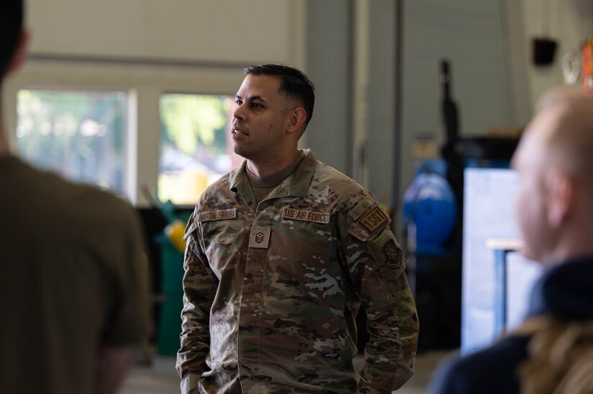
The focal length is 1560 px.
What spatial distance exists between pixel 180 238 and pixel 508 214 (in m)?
2.63

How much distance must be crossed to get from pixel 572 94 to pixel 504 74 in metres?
13.8

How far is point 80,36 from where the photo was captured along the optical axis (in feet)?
42.4

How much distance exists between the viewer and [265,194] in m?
4.72

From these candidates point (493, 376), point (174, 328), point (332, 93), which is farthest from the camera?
point (332, 93)

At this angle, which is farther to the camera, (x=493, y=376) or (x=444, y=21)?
(x=444, y=21)

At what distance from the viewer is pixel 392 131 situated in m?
15.0

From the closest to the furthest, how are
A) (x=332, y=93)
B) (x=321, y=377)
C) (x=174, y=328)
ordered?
1. (x=321, y=377)
2. (x=174, y=328)
3. (x=332, y=93)

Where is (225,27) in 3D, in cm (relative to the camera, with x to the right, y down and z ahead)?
(-62, -149, 1364)

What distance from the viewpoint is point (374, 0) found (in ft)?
48.5

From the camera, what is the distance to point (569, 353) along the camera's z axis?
6.22 ft

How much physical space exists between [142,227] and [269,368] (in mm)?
8834

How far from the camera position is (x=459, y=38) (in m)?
15.5

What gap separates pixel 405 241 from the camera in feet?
45.1

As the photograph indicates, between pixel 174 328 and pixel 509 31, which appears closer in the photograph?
pixel 174 328

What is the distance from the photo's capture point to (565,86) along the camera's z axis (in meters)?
13.3

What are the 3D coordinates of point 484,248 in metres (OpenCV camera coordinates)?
(1.26, 0.35, 10.41)

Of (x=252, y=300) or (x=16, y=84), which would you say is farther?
(x=16, y=84)

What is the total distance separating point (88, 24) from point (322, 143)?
271 centimetres

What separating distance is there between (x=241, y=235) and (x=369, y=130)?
408 inches

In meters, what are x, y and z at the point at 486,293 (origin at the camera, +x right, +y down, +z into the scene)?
(1.23, 0.62, 10.07)

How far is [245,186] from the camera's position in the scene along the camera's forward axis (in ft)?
15.5

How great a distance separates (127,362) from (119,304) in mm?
160
